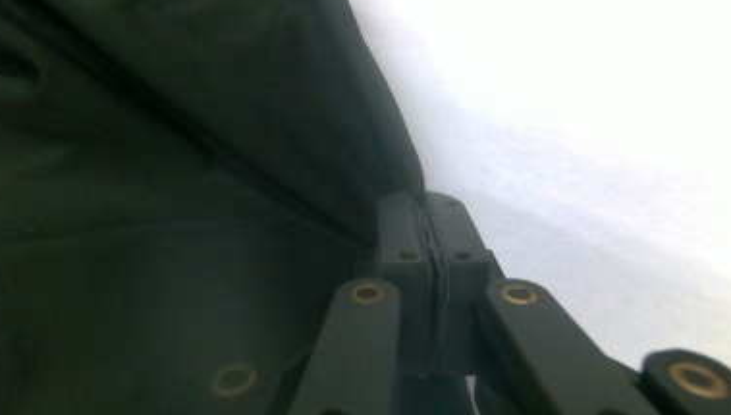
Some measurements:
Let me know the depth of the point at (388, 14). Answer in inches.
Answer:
6.4 inches
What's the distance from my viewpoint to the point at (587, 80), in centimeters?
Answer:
13.9 centimeters
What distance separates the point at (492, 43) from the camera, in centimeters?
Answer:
15.0 centimeters
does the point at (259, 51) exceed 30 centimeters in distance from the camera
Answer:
No
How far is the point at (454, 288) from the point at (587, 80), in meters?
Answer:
0.103 meters
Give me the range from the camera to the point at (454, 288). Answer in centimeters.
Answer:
7.9 centimeters
